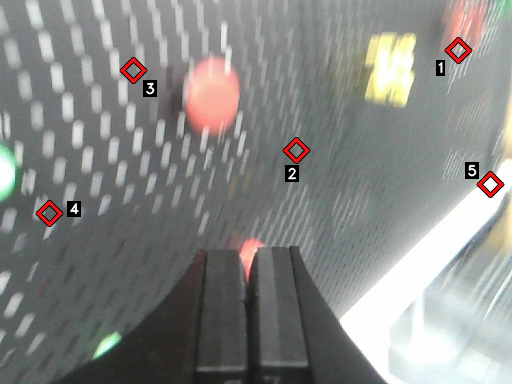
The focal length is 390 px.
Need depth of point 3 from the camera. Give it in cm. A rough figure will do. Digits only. 24
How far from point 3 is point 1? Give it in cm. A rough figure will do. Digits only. 45
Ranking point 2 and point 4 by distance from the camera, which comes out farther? point 2
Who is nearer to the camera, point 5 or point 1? point 1
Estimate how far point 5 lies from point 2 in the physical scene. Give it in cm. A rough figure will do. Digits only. 54
